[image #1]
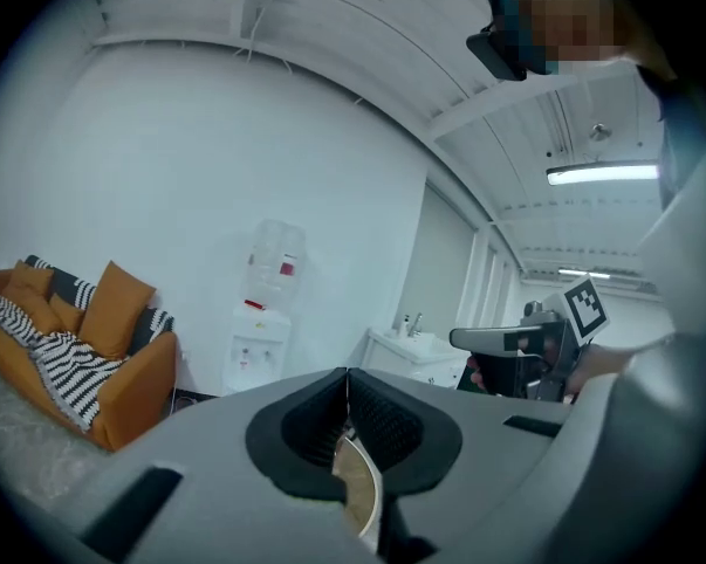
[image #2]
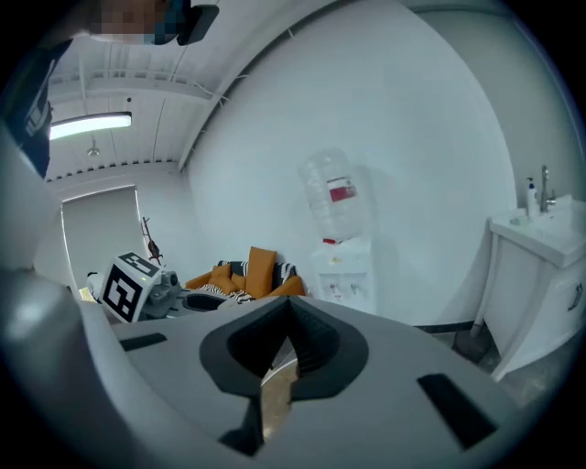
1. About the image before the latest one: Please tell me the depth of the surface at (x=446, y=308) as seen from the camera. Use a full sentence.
The estimated depth of the surface at (x=446, y=308) from the camera is 2.30 m.
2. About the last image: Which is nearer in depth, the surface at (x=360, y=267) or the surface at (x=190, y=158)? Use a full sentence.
Out of the surface at (x=360, y=267) and the surface at (x=190, y=158), closest to the camera is the surface at (x=360, y=267).
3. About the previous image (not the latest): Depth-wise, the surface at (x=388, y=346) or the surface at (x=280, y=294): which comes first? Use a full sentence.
Comparing how far the surface at (x=388, y=346) and the surface at (x=280, y=294) are from the camera, the nearer is the surface at (x=280, y=294).
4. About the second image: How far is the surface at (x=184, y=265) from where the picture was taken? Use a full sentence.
The surface at (x=184, y=265) has a depth from the camera of 2.23 m.
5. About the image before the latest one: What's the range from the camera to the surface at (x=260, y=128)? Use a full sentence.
The surface at (x=260, y=128) has a depth from the camera of 0.90 m.
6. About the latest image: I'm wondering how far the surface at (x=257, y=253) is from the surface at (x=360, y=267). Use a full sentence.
Between the surface at (x=360, y=267) and the surface at (x=257, y=253), the distance is 1.04 m.
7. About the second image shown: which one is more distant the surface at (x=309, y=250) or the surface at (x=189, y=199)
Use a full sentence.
From the camera's viewpoint, the farther of the surface at (x=309, y=250) and the surface at (x=189, y=199) is the surface at (x=189, y=199).
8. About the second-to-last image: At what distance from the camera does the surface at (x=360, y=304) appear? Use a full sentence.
The photo places the surface at (x=360, y=304) at a depth of 1.41 m.
